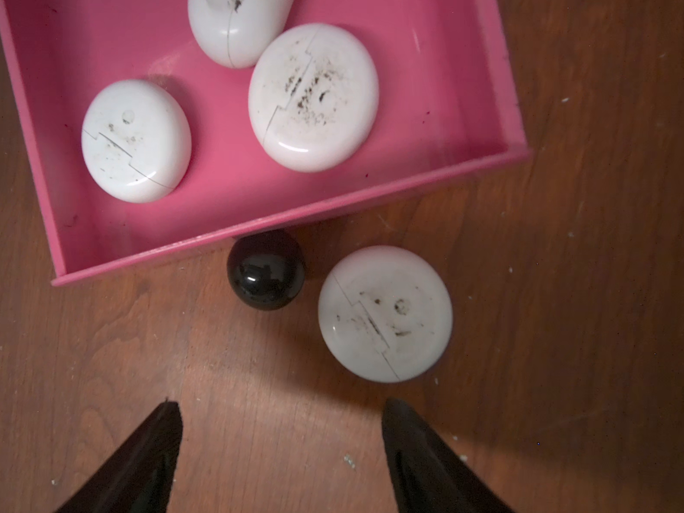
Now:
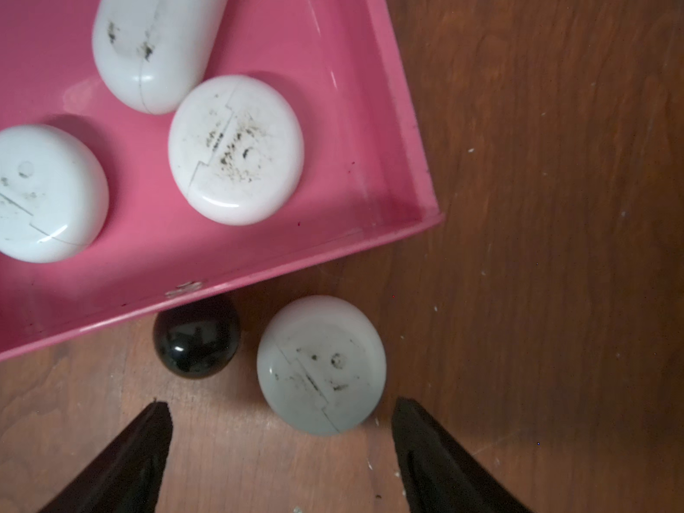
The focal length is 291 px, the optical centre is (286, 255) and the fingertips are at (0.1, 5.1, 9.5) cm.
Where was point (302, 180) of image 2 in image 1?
[374, 128]
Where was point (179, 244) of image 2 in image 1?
[252, 191]
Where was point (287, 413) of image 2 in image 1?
[346, 355]
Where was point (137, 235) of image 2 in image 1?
[215, 181]
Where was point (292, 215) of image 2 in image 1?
[362, 164]
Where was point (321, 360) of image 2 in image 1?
[384, 304]
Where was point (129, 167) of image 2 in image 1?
[210, 123]
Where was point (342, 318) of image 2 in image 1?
[408, 265]
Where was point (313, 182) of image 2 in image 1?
[385, 132]
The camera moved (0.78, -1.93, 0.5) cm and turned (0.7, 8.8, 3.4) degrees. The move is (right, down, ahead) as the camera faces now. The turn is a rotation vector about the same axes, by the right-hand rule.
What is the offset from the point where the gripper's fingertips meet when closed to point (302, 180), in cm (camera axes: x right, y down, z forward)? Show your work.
Match in image 1: (374, 128)
Lens distortion: small, but non-square pixels can throw off triangulation
Estimated depth ~ 12.2 cm
Right of the camera ~ 0.7 cm
Down from the camera ~ -2.9 cm
Offset = (right, down, depth) - fingertips = (0.7, -2.9, 12.2) - (0.1, 5.1, 9.5) = (0.6, -8.0, 2.7) cm
If I closed now, would that point be between the fingertips? no
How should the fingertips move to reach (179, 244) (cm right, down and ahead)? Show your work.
Match in image 1: (252, 191)
Lens distortion: small, but non-square pixels can throw off triangulation
Estimated depth ~ 12.6 cm
Right of the camera = (x - centre x) * depth / focal length = (179 - 286) * 12.6 / 291 = -4.6 cm
Down from the camera = (y - centre y) * depth / focal length = (244 - 255) * 12.6 / 291 = -0.5 cm
Offset = (right, down, depth) - fingertips = (-4.6, -0.5, 12.6) - (0.1, 5.1, 9.5) = (-4.7, -5.6, 3.1) cm
If I closed now, would that point be between the fingertips? no
